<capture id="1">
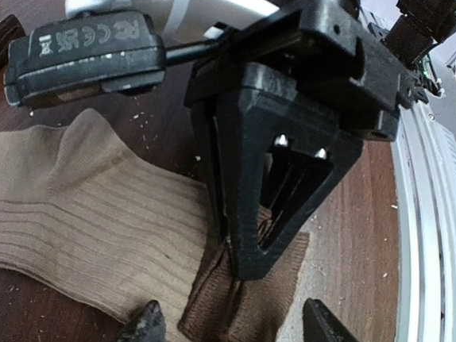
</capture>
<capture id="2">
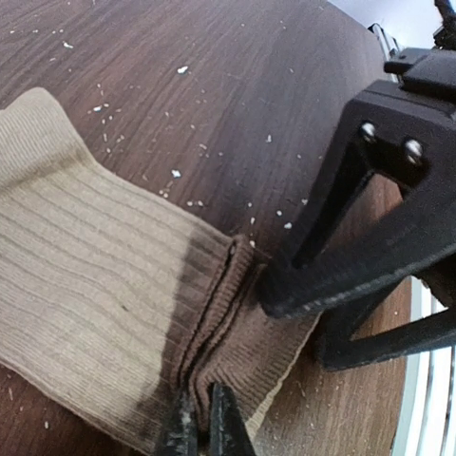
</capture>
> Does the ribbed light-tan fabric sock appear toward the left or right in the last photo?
left
